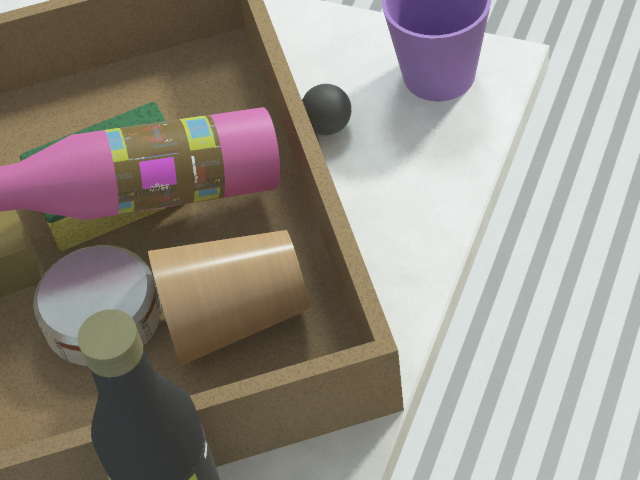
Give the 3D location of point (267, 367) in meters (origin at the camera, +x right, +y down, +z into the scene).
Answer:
(-0.036, 0.087, 0.926)

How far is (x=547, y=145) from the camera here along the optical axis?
7.324 ft

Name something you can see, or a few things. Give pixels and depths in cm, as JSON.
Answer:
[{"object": "bottle", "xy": [139, 408], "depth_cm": 71.0}, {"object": "cup", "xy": [437, 55], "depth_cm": 100.7}]

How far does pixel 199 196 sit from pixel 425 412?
1072 millimetres

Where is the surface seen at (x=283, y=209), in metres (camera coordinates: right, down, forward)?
(-0.027, -0.023, 1.007)

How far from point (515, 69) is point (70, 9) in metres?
0.355

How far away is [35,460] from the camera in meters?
0.820

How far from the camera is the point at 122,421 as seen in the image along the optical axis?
0.714 meters

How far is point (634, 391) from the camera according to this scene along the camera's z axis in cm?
194.3

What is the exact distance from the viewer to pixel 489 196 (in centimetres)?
100.1

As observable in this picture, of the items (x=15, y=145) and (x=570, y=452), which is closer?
(x=15, y=145)

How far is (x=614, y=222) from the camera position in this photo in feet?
6.973

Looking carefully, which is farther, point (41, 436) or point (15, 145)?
point (15, 145)

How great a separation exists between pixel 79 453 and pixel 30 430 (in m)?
0.099

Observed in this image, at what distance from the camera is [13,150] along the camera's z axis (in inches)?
42.09

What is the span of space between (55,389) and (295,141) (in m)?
0.246

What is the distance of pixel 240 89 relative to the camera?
1.085 meters

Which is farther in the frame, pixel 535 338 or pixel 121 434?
pixel 535 338
